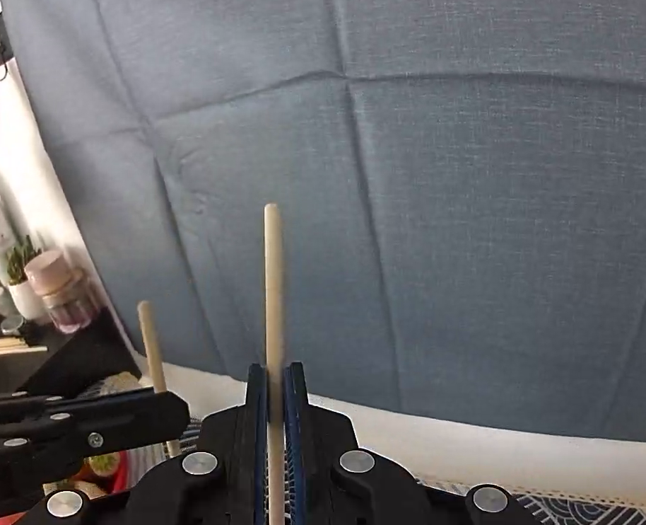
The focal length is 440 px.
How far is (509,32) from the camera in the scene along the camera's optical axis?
0.668 feet

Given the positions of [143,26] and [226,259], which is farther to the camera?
[226,259]

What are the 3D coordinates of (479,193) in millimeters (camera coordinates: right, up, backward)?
(100, 43, -261)

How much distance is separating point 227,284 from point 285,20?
0.244 meters

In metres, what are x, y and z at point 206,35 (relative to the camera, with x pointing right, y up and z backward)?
(-0.079, 0.164, -0.275)

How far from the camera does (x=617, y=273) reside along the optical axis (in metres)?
0.244

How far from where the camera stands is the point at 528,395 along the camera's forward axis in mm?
328

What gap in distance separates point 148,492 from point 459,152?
0.245 metres

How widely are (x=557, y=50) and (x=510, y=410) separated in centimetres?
28.8

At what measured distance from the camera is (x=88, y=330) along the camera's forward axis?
51.2 centimetres

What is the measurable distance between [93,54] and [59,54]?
5.5 centimetres

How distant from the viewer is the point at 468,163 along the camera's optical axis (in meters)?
0.255

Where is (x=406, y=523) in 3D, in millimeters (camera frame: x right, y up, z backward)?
(15, -44, -63)

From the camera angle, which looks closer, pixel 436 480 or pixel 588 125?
pixel 588 125

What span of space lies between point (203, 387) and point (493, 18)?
48.4cm

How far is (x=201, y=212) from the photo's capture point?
1.210ft

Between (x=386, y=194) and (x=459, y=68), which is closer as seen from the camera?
(x=459, y=68)

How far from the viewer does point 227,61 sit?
11.04 inches

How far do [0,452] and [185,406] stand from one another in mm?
75

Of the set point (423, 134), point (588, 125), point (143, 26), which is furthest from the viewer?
point (143, 26)

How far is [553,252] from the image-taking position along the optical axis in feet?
0.849

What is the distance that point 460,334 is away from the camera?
325 mm

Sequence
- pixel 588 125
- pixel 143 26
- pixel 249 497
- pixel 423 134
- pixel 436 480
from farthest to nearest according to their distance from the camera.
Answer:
pixel 436 480
pixel 143 26
pixel 423 134
pixel 588 125
pixel 249 497
